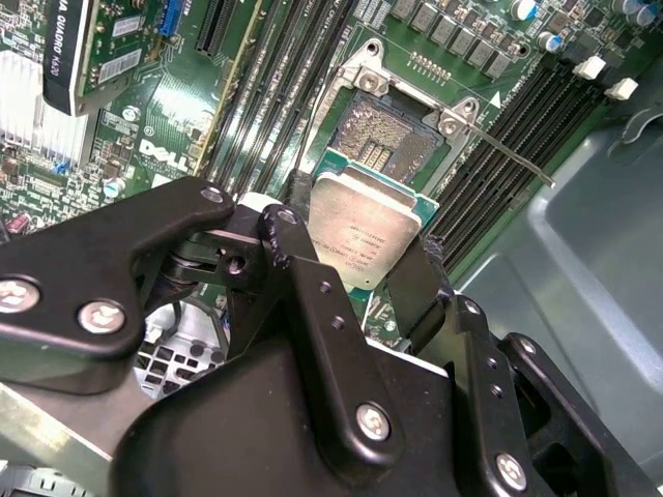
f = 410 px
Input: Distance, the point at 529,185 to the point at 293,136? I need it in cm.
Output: 13.2 centimeters
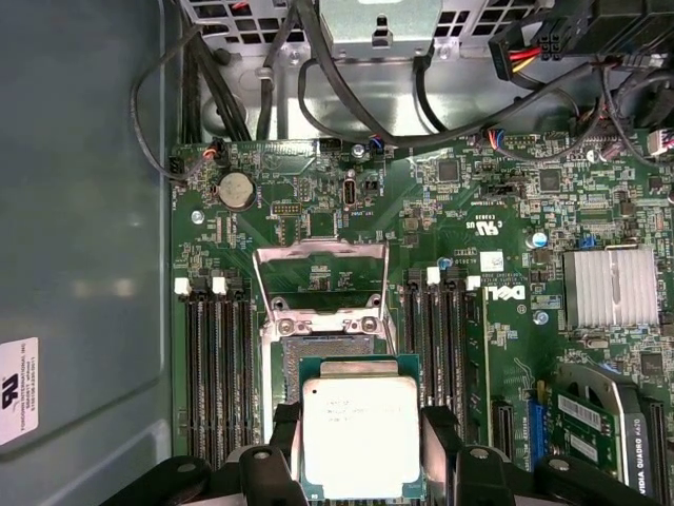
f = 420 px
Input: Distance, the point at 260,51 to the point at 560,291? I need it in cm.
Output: 23.1 centimeters
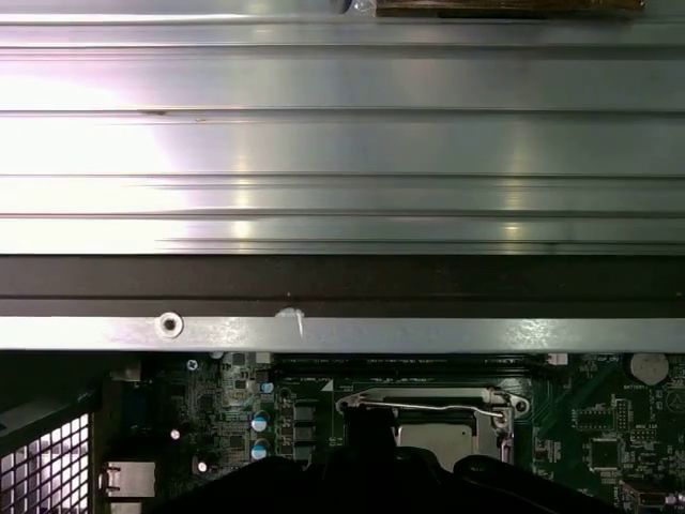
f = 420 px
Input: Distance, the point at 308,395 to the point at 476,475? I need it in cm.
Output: 13.6 centimeters
